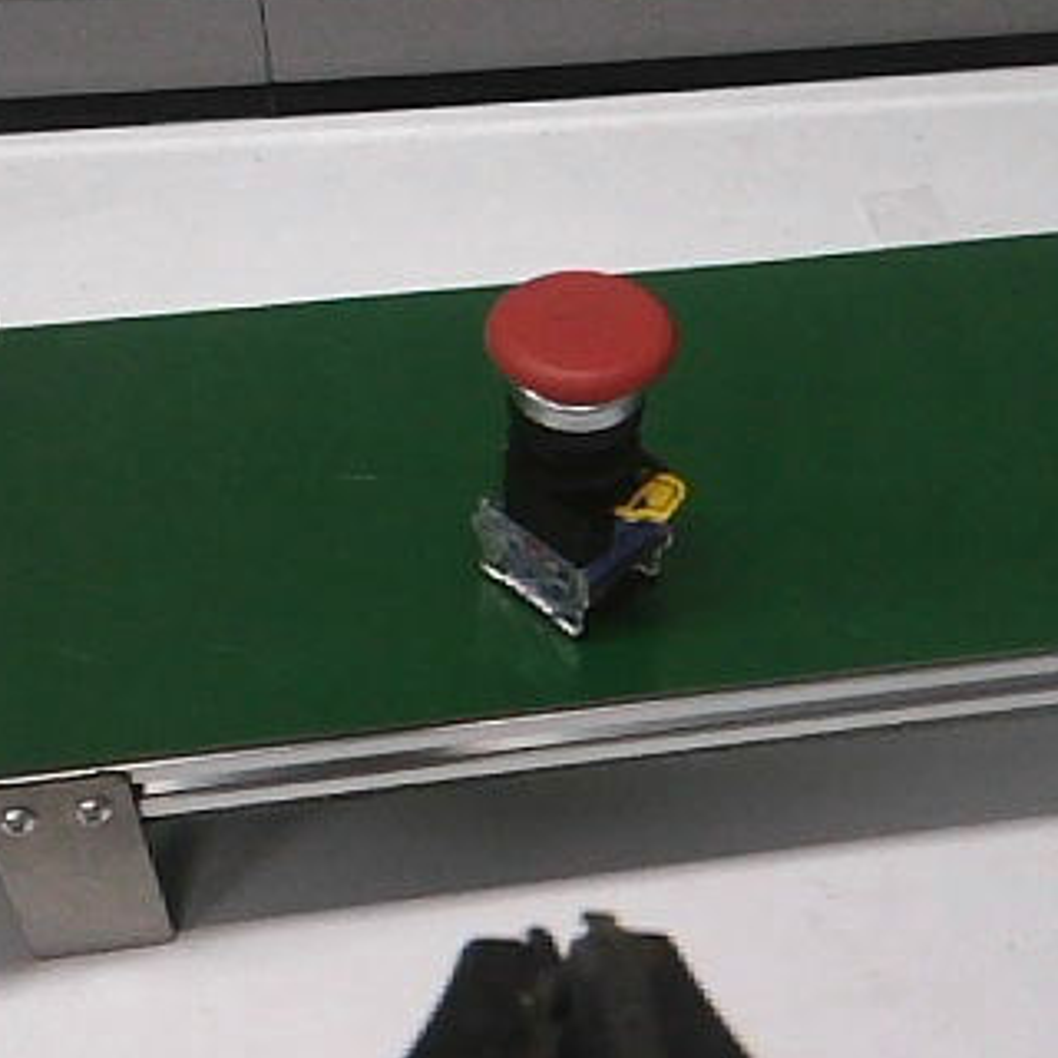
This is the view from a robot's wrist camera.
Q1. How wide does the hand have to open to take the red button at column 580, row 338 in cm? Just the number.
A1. 3.9

